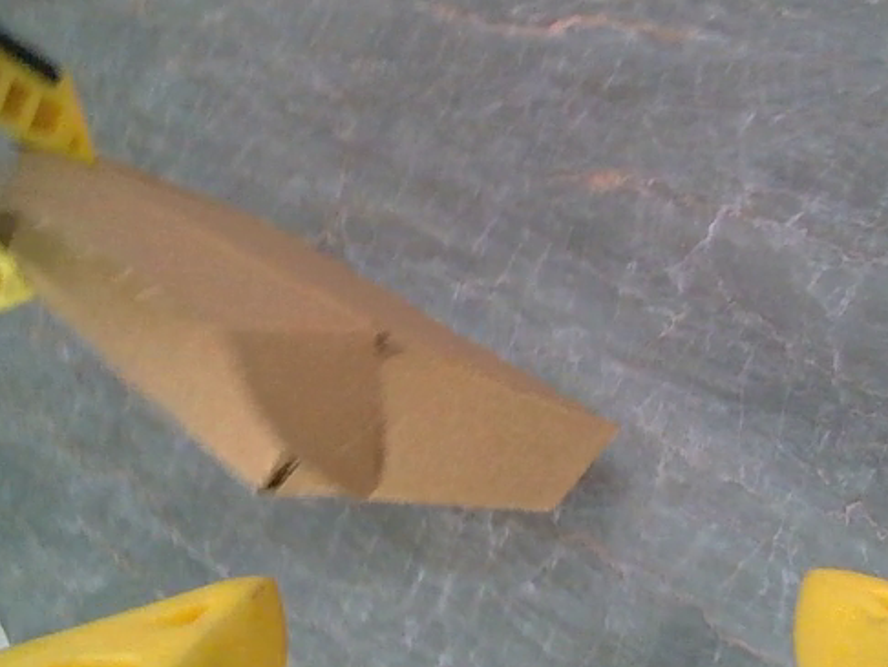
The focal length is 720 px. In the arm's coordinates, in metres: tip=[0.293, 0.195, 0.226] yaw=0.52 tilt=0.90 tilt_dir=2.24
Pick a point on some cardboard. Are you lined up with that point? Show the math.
Cardboard: pixel (313, 381)
Where the gripper would land, going straight down: (634, 647)
Offset right in the image ≈ -0.052 m
Offset up in the image ≈ 0.047 m
Image right, in the arm's axes = (cos(yaw), sin(yaw)) = (cos(0.52), sin(0.52)) = (0.868, 0.497)
Image up, in the arm's axes = (-sin(yaw), cos(yaw)) = (-0.497, 0.868)
Move = offset right × image right + offset up × image up = -0.052 × (0.868, 0.497) + 0.047 × (-0.497, 0.868) = (-0.068, 0.015) m
New position = tip + move = (0.293, 0.195) + (-0.068, 0.015) = (0.225, 0.210) m
Distance to move = √((-0.068)² + 0.015²) = 0.070 m
Lined up (within 0.02 m)? 0.070 ≥ 0.02, so no
